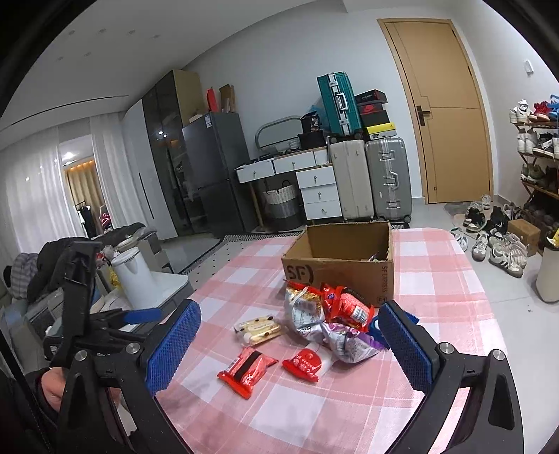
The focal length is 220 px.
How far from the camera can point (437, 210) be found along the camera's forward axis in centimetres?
176.3

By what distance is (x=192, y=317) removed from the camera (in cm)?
9.6

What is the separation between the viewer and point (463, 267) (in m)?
0.338

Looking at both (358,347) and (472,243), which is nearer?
(358,347)

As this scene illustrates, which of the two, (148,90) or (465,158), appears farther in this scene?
(148,90)

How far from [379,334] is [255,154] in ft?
8.536

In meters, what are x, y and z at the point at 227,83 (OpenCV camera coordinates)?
(-0.705, -1.912, 2.344)

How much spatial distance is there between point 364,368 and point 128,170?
4.037 m

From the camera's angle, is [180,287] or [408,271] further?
[180,287]

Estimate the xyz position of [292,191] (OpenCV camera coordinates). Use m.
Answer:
(0.137, -0.372, 2.232)

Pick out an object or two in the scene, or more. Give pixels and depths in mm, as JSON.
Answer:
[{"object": "flat red packet", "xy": [248, 370], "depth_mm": 262}, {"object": "silver-and-red bag", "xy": [304, 308], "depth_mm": 296}, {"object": "open cardboard box", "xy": [339, 266], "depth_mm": 340}, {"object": "cream biscuit pack", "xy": [260, 328], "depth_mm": 346}, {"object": "purple-silver bag", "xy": [350, 344], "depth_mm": 218}, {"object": "white kettle", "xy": [133, 280], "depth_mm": 684}]

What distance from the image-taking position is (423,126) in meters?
1.708

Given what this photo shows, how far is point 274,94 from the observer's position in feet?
7.210

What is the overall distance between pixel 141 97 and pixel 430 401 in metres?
4.055

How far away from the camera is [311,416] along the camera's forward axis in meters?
0.185

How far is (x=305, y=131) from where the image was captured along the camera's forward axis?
192.2 cm

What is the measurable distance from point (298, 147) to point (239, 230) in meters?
1.178

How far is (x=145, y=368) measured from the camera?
0.054 metres
